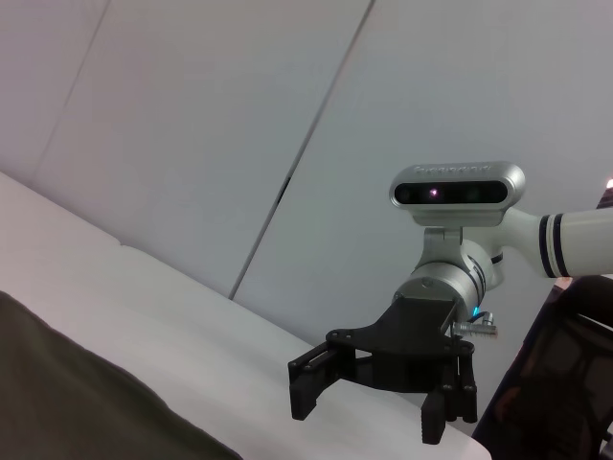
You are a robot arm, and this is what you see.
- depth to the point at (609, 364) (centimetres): 154.0
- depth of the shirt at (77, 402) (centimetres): 41.2
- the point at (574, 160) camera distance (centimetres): 78.1
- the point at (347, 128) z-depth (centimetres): 84.3
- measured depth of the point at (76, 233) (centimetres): 83.5
